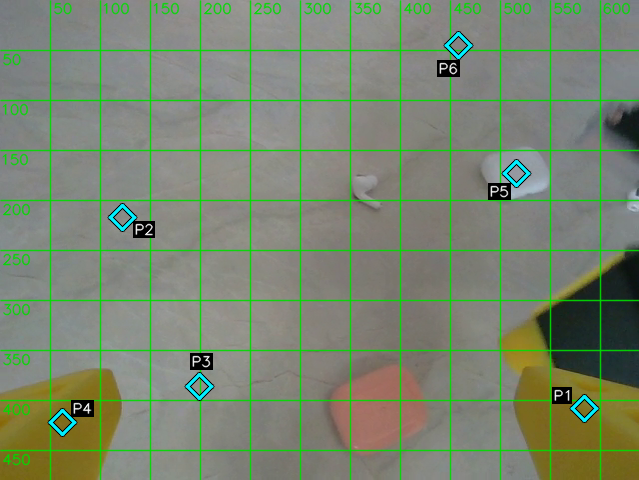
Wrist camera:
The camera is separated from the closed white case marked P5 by thirty-four centimetres.
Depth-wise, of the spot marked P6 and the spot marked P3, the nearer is the spot marked P3.
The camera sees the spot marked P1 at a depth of seven centimetres.
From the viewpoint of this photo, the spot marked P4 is eight centimetres away.
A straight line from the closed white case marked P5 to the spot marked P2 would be thirty-three centimetres long.
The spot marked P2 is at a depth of twenty-nine centimetres.
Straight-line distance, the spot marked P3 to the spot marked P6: forty-two centimetres.
